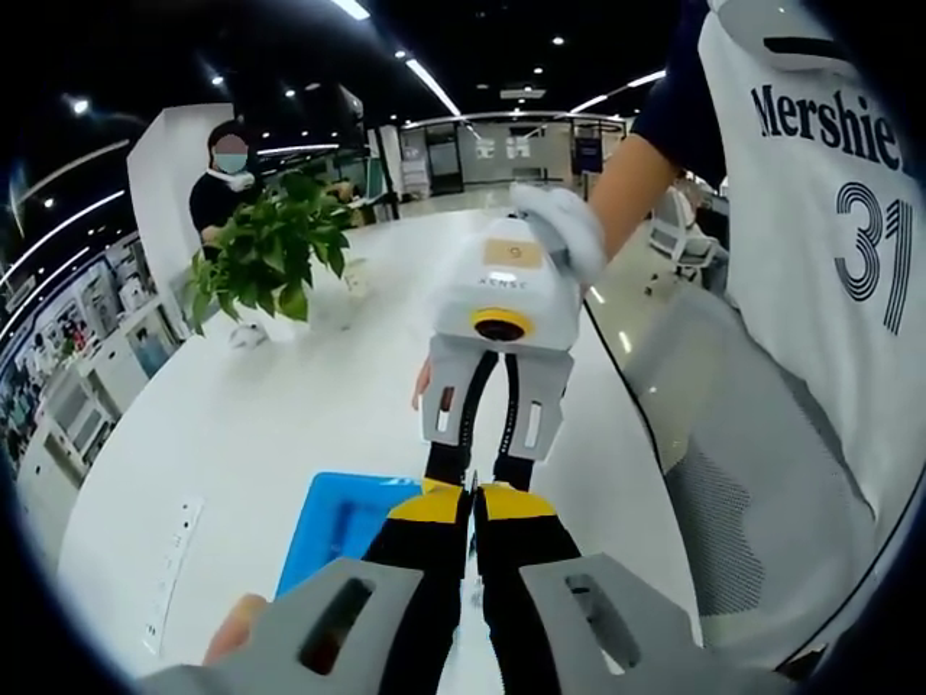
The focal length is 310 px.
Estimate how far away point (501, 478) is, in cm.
15.9
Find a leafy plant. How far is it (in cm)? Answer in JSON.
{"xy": [271, 239], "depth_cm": 40.8}
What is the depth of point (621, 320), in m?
1.86
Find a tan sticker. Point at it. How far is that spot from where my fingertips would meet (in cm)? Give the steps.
Where the fingertips would meet: at (476, 490), depth: about 11.6 cm
Tan sticker: at (515, 254), depth: about 12.5 cm
Forward = object depth - fingertip depth = 12.5 - 11.6 = 0.9 cm
Right of the fingertips: about 1.7 cm
Down from the fingertips: about -9.9 cm
Total distance = sqrt(forward^2 + right^2 + down^2) = sqrt(0.9^2 + 1.7^2 + (-9.9)^2) = 10.1 cm
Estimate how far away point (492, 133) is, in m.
5.08
